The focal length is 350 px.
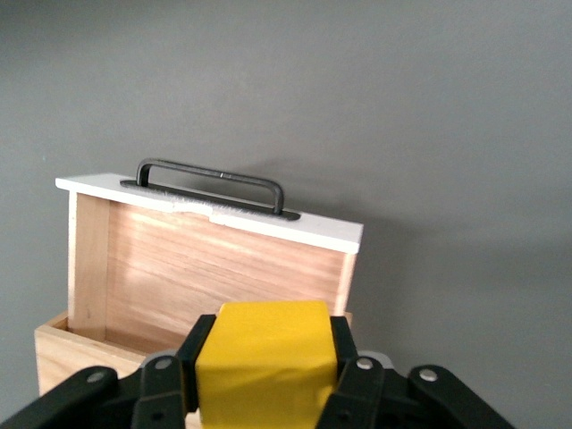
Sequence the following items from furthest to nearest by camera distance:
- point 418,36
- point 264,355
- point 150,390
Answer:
point 418,36 > point 264,355 > point 150,390

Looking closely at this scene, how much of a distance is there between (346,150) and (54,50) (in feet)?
1.520

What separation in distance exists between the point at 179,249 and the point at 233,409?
0.315 meters

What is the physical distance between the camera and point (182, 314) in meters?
0.430

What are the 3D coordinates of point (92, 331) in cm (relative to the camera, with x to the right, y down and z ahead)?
(-25.2, 14.8, 44.1)

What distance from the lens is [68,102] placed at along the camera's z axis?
533mm

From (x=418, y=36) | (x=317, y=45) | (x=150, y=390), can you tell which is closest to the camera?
(x=150, y=390)

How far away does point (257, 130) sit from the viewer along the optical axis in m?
0.475

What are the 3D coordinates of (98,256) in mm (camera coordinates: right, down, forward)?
(-232, 50, 420)

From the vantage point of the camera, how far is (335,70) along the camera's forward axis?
0.432 metres

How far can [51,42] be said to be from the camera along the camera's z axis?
1.684ft

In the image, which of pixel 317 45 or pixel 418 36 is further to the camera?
pixel 317 45

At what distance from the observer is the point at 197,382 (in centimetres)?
11.8

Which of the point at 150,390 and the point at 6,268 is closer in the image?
the point at 150,390

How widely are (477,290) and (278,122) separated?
1.147 feet

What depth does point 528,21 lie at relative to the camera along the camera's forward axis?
1.224ft

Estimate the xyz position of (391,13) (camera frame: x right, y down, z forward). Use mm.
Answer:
(120, -237, 401)

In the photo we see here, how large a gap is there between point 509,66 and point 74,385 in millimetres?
478

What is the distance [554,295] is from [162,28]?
62.7cm

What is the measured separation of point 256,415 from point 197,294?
1.035 ft

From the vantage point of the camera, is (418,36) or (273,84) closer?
(418,36)

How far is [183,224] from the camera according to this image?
40.6 centimetres

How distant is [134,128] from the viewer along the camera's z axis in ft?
1.700
